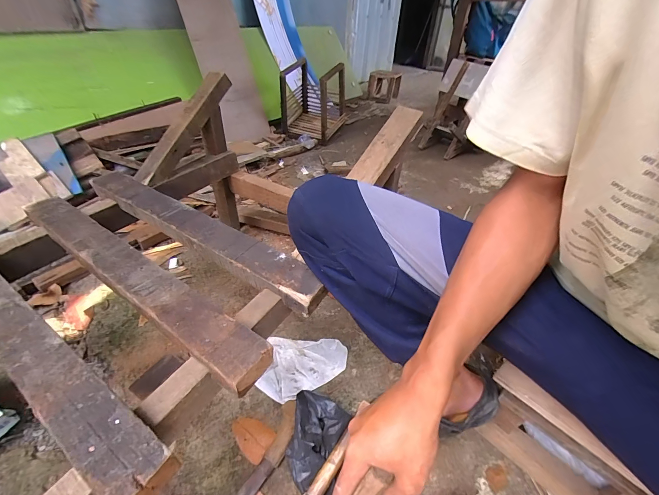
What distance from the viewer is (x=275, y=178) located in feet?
4.673

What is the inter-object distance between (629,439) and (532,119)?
312 mm

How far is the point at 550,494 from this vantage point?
0.547 m

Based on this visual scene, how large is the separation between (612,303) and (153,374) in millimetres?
766

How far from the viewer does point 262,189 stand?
0.852 m

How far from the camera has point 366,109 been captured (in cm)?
255.5

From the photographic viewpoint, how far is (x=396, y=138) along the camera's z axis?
576 millimetres

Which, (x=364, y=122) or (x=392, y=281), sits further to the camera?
(x=364, y=122)

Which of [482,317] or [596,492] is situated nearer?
[482,317]

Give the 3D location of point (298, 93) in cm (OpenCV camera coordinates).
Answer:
(-18.9, -94.4, 185.7)

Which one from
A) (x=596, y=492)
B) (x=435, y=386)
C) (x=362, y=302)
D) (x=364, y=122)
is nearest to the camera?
(x=435, y=386)

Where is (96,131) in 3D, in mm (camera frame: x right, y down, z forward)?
(-908, -452, 1178)

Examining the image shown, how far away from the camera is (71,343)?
2.505 feet

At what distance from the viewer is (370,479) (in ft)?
0.901

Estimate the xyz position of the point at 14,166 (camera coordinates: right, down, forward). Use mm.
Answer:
(-1020, -261, 978)

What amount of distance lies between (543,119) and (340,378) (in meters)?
0.625

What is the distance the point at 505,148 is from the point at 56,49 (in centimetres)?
157.1

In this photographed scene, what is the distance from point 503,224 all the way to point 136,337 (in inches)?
32.94

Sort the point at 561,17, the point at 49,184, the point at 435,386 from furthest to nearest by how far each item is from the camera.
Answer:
1. the point at 49,184
2. the point at 435,386
3. the point at 561,17

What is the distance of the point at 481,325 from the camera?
29.7cm

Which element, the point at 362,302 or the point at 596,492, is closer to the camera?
the point at 362,302

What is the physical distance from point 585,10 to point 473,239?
189 mm

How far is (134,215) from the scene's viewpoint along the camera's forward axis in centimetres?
64.7
